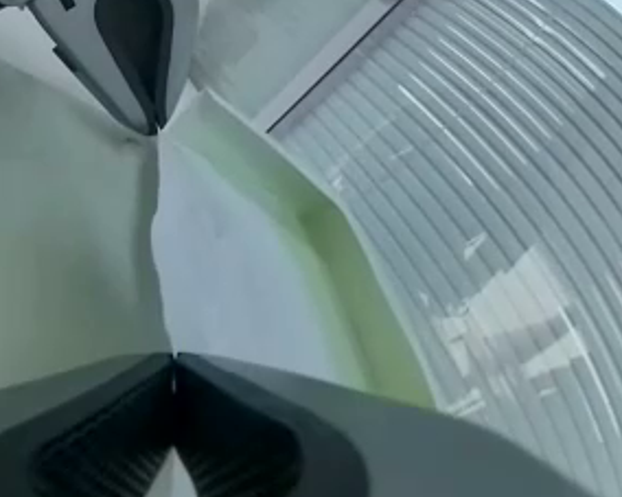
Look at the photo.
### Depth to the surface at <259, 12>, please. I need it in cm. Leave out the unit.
44.1

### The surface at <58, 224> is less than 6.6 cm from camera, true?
no

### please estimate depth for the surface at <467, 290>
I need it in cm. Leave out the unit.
37.9

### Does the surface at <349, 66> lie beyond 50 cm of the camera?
no

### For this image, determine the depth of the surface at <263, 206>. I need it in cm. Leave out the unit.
33.3

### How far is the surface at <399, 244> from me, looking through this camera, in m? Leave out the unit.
0.406

